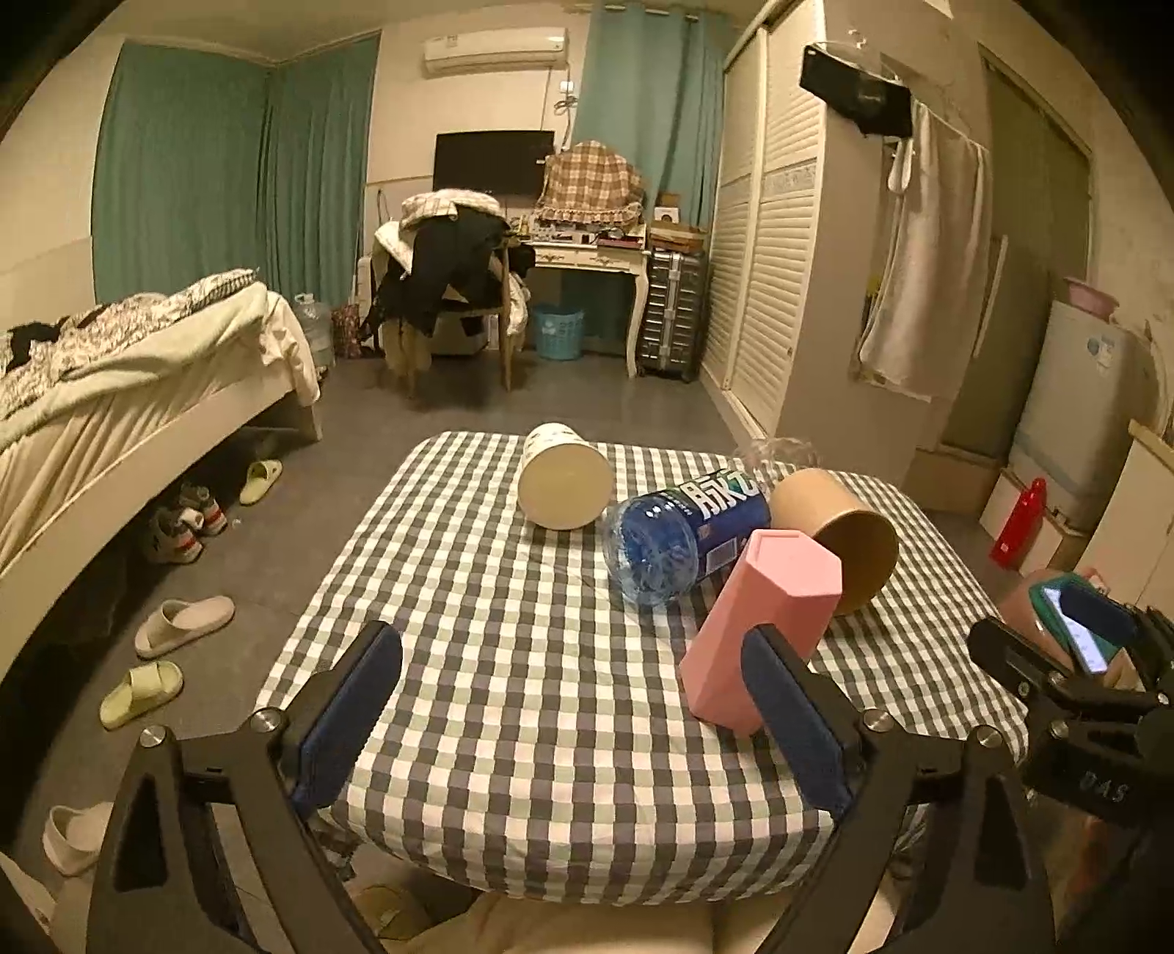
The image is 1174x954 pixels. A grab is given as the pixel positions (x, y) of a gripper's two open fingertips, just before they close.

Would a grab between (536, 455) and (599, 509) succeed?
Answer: No

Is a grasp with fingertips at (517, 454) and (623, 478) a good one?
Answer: Yes

